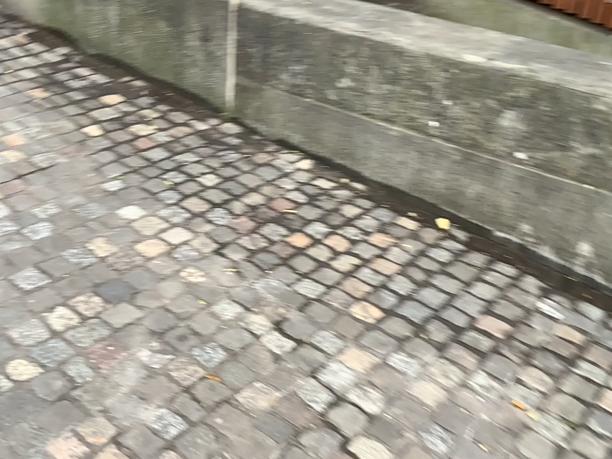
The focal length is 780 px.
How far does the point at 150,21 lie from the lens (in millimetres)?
3571

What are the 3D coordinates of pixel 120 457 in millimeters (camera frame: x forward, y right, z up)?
(1814, -424, -522)

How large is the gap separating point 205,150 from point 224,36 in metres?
0.53

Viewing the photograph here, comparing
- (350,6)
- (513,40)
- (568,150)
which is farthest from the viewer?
(350,6)

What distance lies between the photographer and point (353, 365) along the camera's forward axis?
222 cm

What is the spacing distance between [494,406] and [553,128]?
104 cm

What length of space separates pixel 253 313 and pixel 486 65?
4.06ft

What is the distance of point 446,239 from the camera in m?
2.95

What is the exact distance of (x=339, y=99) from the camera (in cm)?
315

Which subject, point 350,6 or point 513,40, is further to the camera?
point 350,6

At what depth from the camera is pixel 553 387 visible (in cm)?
229

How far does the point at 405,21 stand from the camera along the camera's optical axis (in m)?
3.08

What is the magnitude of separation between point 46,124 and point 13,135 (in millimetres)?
163

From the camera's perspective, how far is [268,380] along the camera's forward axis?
2.12 meters

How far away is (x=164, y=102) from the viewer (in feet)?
11.7

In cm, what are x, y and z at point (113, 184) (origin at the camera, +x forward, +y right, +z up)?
(291, -72, 17)

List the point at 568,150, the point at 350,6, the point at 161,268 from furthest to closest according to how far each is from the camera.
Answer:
the point at 350,6 → the point at 568,150 → the point at 161,268

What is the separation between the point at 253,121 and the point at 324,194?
0.57m

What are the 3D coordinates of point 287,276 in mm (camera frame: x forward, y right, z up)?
(2565, -62, -153)

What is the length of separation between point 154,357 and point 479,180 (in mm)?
1427

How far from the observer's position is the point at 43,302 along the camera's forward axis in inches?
88.3

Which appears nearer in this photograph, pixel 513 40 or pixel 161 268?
pixel 161 268

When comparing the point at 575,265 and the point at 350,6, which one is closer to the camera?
the point at 575,265
